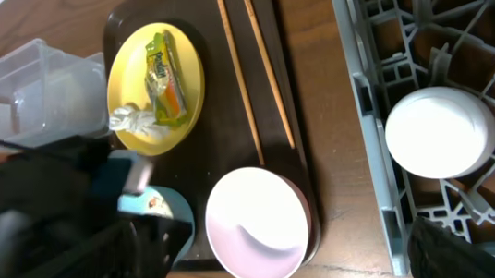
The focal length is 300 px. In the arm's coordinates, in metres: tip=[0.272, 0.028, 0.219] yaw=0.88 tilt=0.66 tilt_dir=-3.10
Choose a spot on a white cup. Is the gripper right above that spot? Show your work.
White cup: pixel (440, 132)
Going straight down, the gripper lands at: (374, 181)
Error right in the image: about 0.055 m
Error up in the image: about 0.042 m
Image right, in the arm's axes = (cos(yaw), sin(yaw)) = (cos(0.88), sin(0.88)) = (0.637, 0.771)
Image up, in the arm's axes = (-sin(yaw), cos(yaw)) = (-0.771, 0.637)
Move = error right * image right + error up * image up = 0.055 * (0.637, 0.771) + 0.042 * (-0.771, 0.637) = (0.003, 0.069) m
Goal = tip + move = (0.272, 0.028) + (0.003, 0.069) = (0.275, 0.097) m
Length of the move = sqrt(0.003^2 + 0.069^2) = 0.069 m
Lined up (within 0.02 m)? 0.069 >= 0.02, so no
